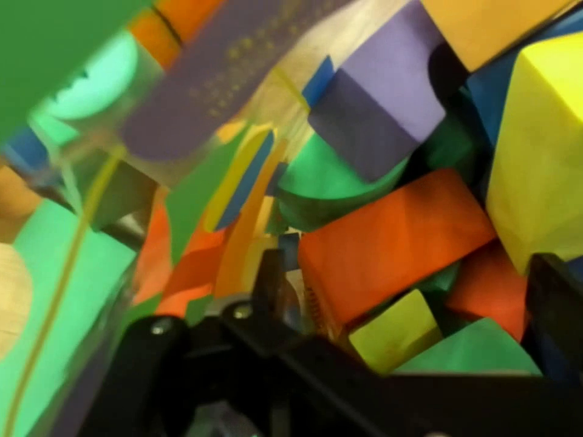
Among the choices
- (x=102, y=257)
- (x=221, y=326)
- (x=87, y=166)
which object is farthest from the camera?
(x=102, y=257)

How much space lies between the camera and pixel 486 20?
0.467 ft

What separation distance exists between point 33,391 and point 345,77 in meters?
0.239

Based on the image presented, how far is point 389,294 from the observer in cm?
16.2

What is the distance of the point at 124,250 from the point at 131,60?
0.141 m

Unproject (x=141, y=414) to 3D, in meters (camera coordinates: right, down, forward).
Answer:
(-0.027, 0.035, 0.082)

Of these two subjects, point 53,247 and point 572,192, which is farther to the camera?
point 53,247

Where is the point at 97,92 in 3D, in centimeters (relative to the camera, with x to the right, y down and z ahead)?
(-6.1, -4.0, 14.7)

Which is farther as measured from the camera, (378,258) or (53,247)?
(53,247)

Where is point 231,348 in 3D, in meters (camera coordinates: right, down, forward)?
(-0.014, 0.032, 0.110)

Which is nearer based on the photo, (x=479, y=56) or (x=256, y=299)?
(x=256, y=299)

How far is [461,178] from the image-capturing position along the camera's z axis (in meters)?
0.176

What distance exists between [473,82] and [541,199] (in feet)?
0.174

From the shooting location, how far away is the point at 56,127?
0.216 m

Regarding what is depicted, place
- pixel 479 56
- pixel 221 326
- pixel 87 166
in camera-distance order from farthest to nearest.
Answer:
pixel 87 166 > pixel 479 56 > pixel 221 326

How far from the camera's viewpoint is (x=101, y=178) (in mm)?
246

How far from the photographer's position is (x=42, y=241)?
0.276 meters

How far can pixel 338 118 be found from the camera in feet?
0.548

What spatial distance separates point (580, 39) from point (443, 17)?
0.161 ft

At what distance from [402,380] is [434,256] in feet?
0.272

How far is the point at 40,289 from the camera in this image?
0.884ft

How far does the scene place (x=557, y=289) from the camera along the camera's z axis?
134 mm

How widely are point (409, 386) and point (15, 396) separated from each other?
10.10 inches
